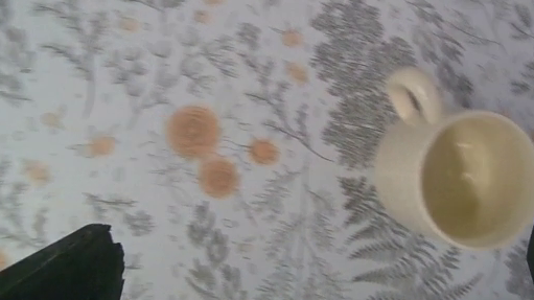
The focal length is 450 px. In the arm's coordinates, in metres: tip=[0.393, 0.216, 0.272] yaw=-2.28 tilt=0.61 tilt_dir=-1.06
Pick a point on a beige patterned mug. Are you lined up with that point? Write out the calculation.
Beige patterned mug: at (458, 177)
Where the gripper would land if lowered vertically: (261, 172)
Gap right in the image ≈ 0.163 m
Gap up in the image ≈ -0.007 m
Image right, in the arm's axes = (cos(yaw), sin(yaw)) = (cos(-2.28), sin(-2.28)) = (-0.651, -0.759)
Image up, in the arm's axes = (-sin(yaw), cos(yaw)) = (0.759, -0.651)
Move = gap right * image right + gap up * image up = 0.163 * (-0.651, -0.759) + (-0.007) * (0.759, -0.651) = (-0.111, -0.119) m
New position = tip + move = (0.393, 0.216) + (-0.111, -0.119) = (0.282, 0.097) m
Distance to move = sqrt((-0.111)^2 + (-0.119)^2) = 0.163 m
Lined up (within 0.02 m)? 0.163 >= 0.02, so no
